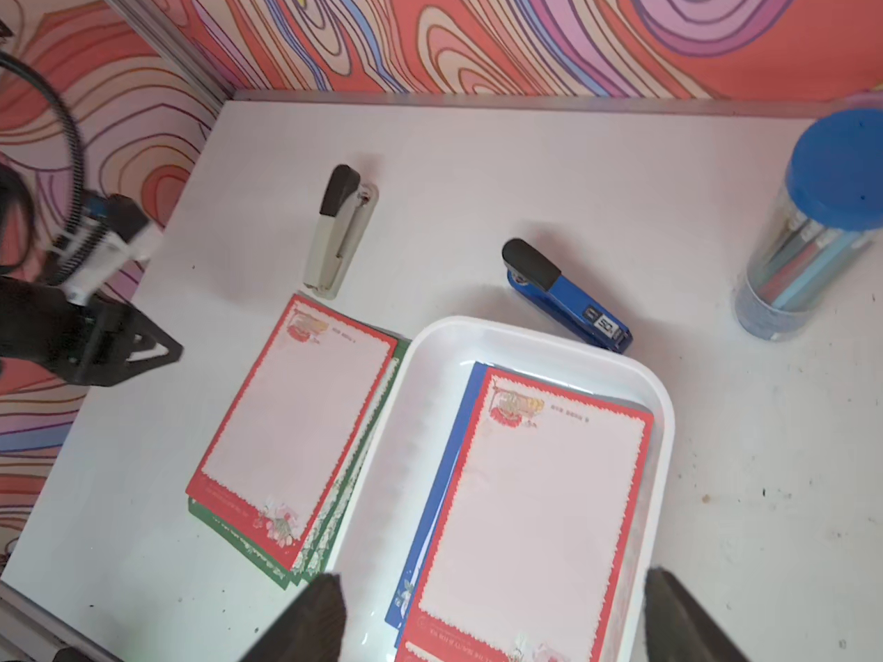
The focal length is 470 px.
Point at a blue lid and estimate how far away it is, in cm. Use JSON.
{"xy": [863, 166], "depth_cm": 26.1}
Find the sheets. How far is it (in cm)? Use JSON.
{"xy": [545, 493], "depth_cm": 44.5}
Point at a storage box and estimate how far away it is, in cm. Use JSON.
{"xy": [665, 421], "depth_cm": 37.5}
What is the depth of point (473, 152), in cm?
60.5
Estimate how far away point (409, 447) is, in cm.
47.8
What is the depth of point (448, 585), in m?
0.443
